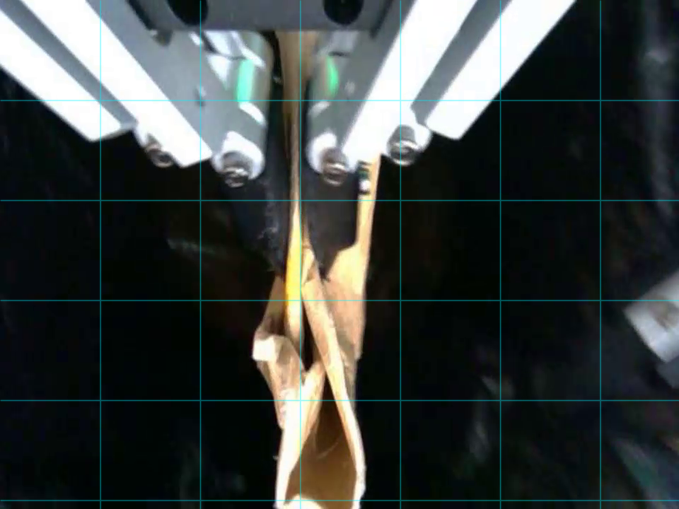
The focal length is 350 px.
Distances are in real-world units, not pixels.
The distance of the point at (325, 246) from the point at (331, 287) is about 2.5 centimetres.
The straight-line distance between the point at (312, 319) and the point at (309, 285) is 0.9 centimetres.
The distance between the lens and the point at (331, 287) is 13.8 centimetres.
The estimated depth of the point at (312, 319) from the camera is 12.0 centimetres.
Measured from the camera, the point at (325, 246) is 11.6 centimetres away.
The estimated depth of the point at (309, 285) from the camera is 12.0 centimetres.
